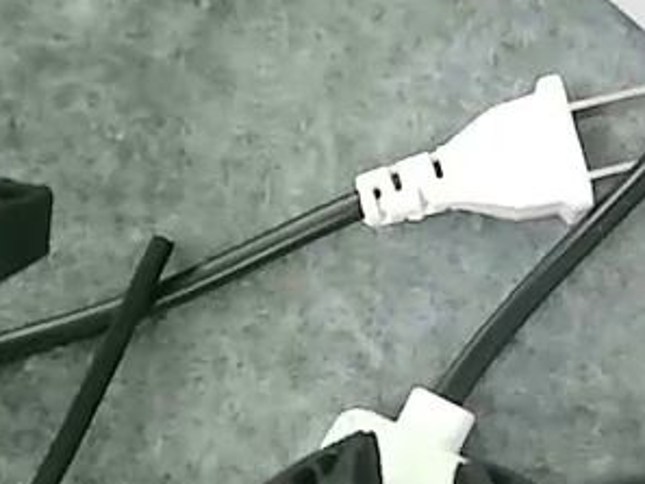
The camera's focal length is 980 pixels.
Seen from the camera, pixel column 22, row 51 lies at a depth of 19.1cm.
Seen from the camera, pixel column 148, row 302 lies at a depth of 17.7cm.
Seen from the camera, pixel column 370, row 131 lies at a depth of 17.9cm.
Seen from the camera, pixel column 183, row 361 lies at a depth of 17.8cm.
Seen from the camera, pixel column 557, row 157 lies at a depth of 15.9cm.
